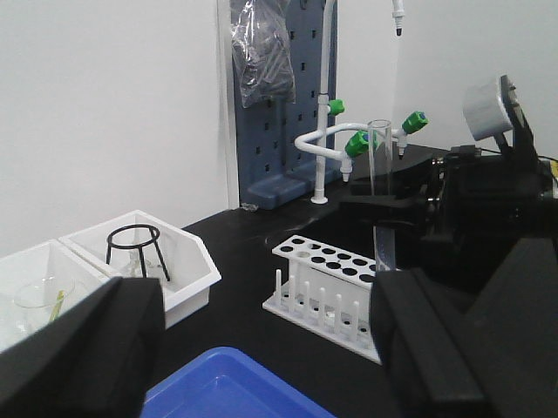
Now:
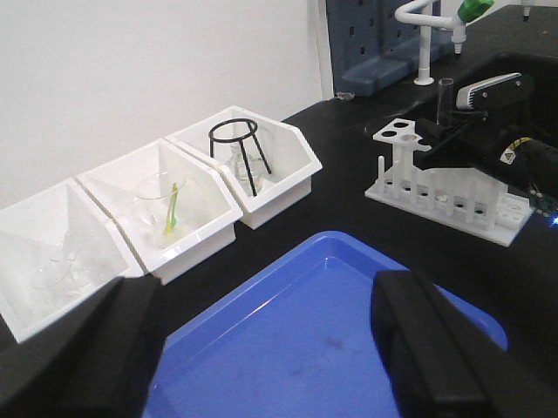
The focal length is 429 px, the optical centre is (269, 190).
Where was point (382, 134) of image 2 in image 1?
[280, 249]
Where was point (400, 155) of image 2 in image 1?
[296, 270]
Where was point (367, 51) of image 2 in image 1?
[271, 169]
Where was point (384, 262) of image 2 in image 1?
[273, 382]
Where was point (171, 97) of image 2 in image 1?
[72, 198]
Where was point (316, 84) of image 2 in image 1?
[223, 194]
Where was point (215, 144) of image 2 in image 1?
[113, 249]
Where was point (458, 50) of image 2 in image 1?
[345, 179]
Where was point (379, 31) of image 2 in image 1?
[282, 153]
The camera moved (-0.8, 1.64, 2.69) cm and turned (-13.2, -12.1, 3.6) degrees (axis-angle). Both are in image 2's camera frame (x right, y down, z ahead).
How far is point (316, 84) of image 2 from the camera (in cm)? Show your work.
Match in image 1: (223, 194)
Lens distortion: small
Without the rotation = (223, 194) rotated by (13.2, 12.1, -3.6) degrees = (311, 93)
Shift in y = 93 − 84 = 9 px, too small to triangulate
Depth ≈ 103.6 cm
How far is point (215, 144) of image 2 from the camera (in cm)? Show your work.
Match in image 1: (113, 249)
Lens distortion: small
Without the rotation = (113, 249) rotated by (13.2, 12.1, -3.6) degrees = (211, 155)
Shift in y = 155 − 144 = 11 px
Pixels from centre = 155 − 190 = -35 px
Depth = (focal length × move down − pixels from centre × move ahead) ÷ shift = (429 × 1.64 − (-35) × 2.69) ÷ 11 = (703.56 − (-94.15)) ÷ 11 = 797.71 ÷ 11 = 72.5 cm
